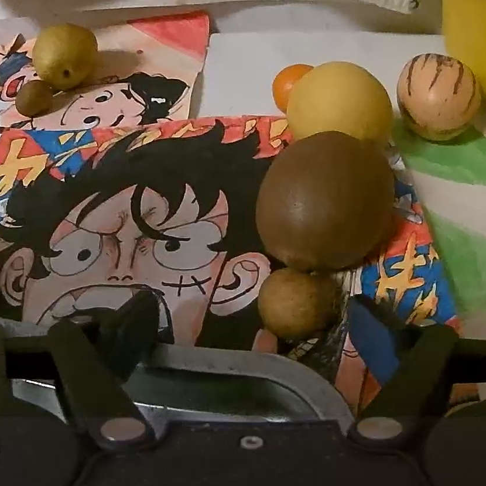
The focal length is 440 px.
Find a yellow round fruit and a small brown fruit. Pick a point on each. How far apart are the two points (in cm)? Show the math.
Yellow round fruit: at (338, 105), depth ≈ 20.8 cm
Small brown fruit: at (297, 301), depth ≈ 16.2 cm
Gap across the image ≈ 8.8 cm
Depth gap = 20.8 - 16.2 = 4.6 cm
Total distance = √(gap across the image² + depth gap²) = √(8.8² + 4.6²) = 9.9 cm
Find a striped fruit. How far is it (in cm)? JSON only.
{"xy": [438, 99], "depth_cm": 22.9}
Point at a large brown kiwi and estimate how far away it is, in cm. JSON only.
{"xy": [324, 201], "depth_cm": 17.0}
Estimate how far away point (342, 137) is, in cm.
18.5
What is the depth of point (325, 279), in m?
0.171
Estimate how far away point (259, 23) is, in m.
0.380
